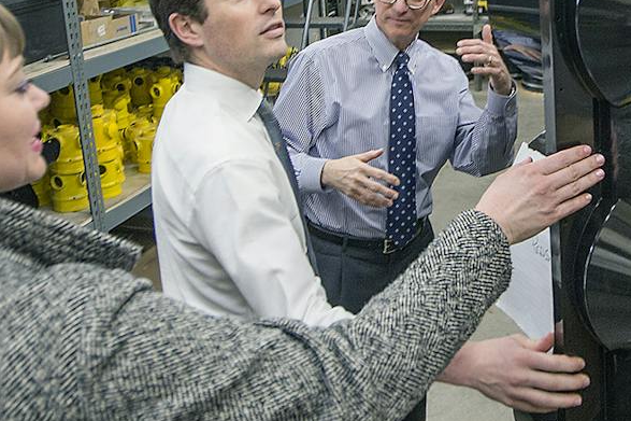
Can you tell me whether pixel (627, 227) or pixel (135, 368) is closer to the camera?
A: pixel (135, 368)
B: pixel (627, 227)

A

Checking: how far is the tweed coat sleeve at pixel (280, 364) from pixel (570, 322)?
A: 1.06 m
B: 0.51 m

B

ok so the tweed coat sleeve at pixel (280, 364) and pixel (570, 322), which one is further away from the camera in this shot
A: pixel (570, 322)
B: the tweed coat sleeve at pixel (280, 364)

A

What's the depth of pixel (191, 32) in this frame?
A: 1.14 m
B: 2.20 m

B

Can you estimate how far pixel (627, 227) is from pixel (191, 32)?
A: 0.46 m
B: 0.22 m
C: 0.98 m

C

